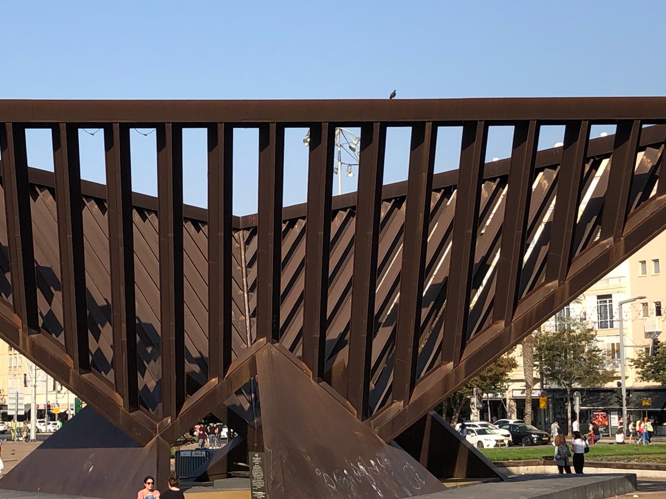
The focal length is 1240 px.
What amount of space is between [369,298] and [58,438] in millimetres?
8204

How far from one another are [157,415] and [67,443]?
116 inches

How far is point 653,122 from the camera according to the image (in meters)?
24.3

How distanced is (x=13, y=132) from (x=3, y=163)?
2.17ft

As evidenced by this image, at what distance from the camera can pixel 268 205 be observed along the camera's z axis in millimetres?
22717

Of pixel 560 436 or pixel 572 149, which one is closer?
pixel 572 149

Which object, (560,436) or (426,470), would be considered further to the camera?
(560,436)

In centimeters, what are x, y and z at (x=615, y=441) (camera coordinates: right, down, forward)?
(1415, 966, 6332)

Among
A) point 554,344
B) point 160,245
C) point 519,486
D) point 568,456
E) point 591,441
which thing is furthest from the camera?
point 554,344

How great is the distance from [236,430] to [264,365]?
10.9 metres

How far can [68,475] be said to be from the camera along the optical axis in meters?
25.7

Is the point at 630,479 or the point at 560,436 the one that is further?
the point at 560,436

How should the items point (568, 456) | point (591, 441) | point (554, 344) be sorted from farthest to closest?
1. point (554, 344)
2. point (591, 441)
3. point (568, 456)

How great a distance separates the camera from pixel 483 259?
2553 cm

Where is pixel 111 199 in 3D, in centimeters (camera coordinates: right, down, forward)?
(-408, -91, 2264)

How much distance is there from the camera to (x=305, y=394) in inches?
899

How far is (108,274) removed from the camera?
89.8ft

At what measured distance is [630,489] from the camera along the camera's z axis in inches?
1174

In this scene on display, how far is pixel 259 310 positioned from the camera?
23.4m

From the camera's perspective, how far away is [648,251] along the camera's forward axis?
81.1 meters

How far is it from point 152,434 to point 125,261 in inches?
138

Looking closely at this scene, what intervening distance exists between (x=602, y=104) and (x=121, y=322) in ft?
32.4

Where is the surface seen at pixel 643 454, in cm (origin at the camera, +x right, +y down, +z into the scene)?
(1111, 738, 4527)
